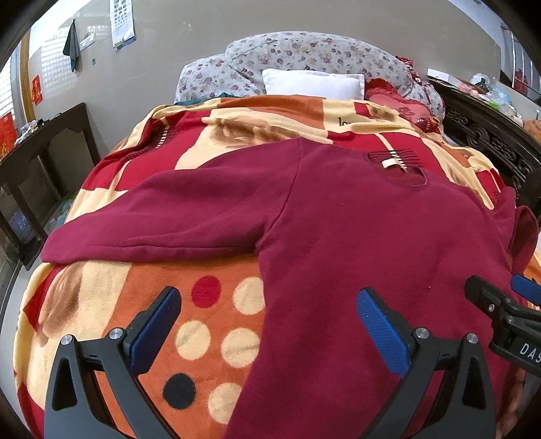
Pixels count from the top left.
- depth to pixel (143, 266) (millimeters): 183
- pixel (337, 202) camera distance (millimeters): 214
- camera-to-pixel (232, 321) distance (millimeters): 162
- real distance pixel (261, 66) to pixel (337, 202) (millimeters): 785
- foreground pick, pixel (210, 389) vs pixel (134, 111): pixel (210, 389)
